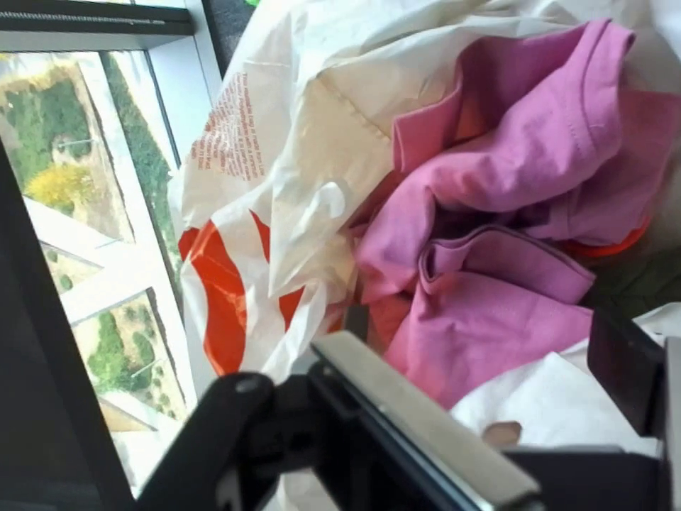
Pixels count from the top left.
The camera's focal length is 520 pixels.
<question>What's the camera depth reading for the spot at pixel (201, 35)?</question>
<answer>130 cm</answer>
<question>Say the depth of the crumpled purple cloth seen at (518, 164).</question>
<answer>22 cm</answer>
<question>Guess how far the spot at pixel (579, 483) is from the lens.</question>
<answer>8 cm</answer>
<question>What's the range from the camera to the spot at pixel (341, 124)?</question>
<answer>25 cm</answer>
